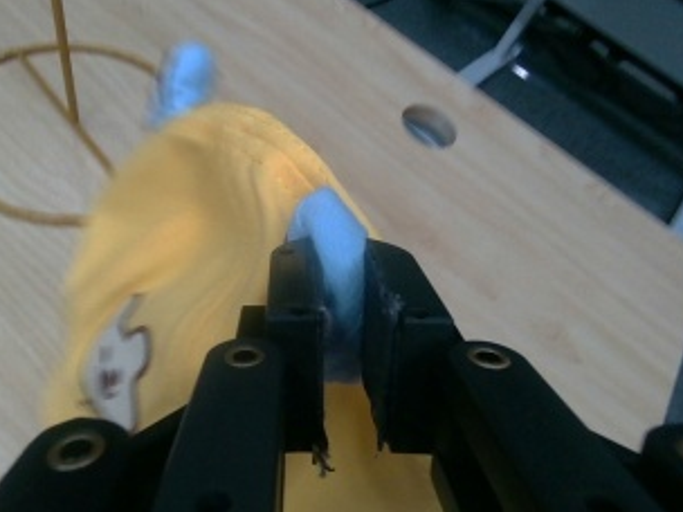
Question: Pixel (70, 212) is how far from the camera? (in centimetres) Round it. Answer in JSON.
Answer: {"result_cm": 27}

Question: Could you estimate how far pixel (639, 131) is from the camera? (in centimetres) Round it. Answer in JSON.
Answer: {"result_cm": 173}

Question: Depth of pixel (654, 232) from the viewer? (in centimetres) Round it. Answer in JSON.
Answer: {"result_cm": 44}

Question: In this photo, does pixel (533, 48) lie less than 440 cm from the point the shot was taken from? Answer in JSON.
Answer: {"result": true}

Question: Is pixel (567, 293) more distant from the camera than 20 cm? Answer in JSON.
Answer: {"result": true}

